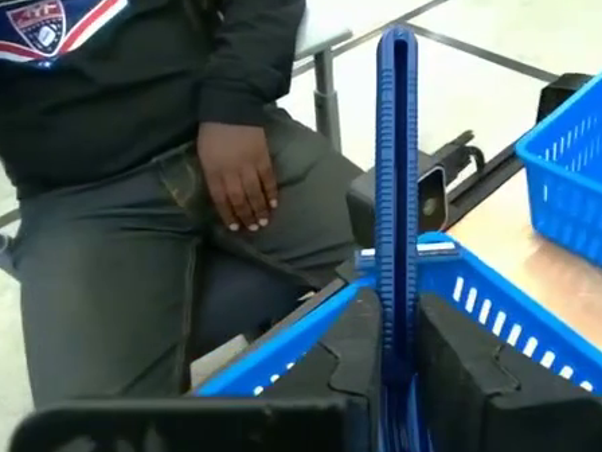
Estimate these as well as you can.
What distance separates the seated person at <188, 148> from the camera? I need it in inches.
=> 22.1
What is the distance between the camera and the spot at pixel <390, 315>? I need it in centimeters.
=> 9.3
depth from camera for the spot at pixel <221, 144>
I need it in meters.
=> 0.492
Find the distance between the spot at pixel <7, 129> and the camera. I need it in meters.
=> 0.479
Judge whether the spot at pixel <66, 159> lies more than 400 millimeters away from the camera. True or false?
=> True.
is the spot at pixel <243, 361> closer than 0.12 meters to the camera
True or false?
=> False.
